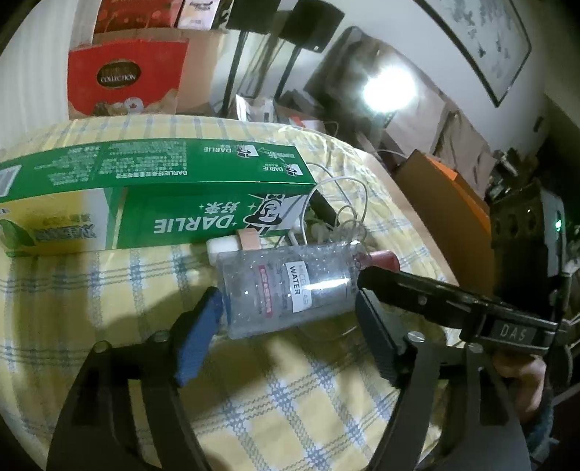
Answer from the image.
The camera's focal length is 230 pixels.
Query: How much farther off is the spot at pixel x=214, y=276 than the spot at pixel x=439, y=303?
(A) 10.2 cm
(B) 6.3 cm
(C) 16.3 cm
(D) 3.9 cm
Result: (D)
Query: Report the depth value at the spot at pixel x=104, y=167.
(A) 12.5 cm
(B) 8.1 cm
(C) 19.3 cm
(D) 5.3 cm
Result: (B)
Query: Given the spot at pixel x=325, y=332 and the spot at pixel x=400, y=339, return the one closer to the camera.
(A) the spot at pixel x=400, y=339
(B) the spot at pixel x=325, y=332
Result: (A)
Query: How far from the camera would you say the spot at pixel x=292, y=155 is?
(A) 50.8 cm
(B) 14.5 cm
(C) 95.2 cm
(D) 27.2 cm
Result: (B)
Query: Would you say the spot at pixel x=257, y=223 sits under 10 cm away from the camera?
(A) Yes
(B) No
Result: (B)
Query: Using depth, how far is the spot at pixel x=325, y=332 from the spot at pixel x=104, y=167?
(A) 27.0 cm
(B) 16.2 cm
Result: (B)
